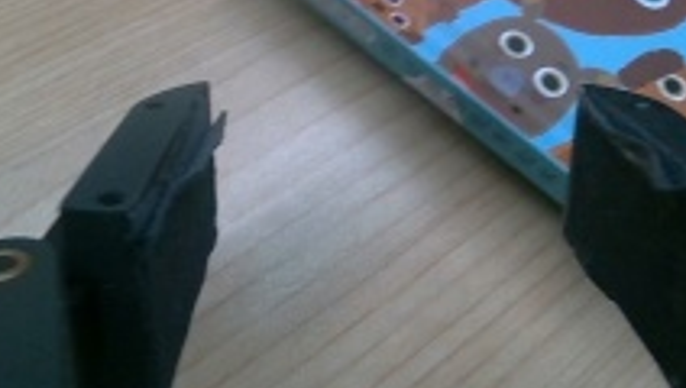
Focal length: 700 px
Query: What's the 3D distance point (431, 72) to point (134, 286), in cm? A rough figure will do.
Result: 8 cm
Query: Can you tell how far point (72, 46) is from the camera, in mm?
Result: 141 mm
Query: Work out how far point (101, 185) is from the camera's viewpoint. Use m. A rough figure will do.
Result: 0.07 m
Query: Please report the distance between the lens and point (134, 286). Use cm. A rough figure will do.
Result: 7 cm
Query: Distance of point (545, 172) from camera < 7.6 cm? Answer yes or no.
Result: No
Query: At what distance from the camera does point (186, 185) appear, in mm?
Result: 81 mm
